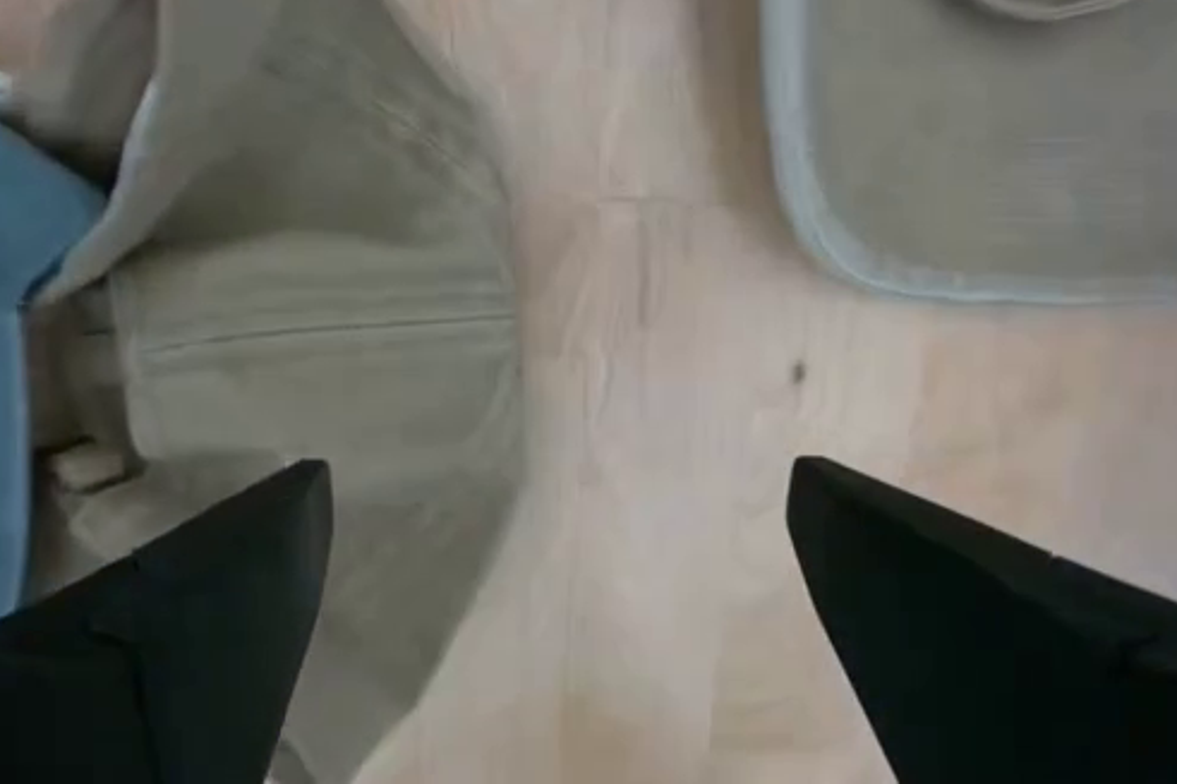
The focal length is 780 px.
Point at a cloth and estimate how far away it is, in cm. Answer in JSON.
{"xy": [281, 288], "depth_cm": 18.6}
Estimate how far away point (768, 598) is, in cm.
23.5
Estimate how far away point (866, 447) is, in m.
0.22
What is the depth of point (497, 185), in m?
0.21
